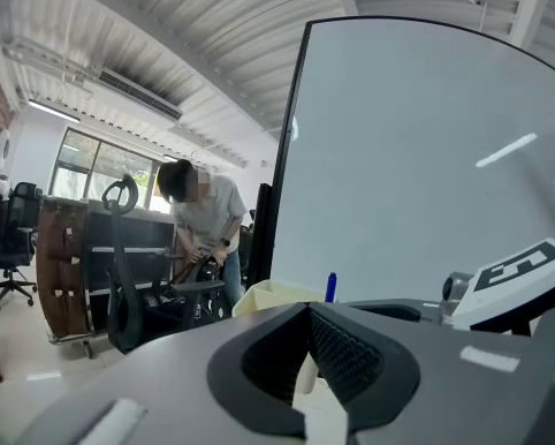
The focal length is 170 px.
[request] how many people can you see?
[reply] There is one person in view.
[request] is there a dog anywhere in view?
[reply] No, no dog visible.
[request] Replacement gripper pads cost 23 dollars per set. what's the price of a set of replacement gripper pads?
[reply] A set costs 23 dollars.
[request] How much distance separates the camera from the point at (432, 292) in cm?
[reply] roughly 18.5 cm
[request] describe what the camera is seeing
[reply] An indoor workspace seen past a dark gripper, with a large white panel, a cream container, office chairs and someone leaning over in the background under a ribbed ceiling.
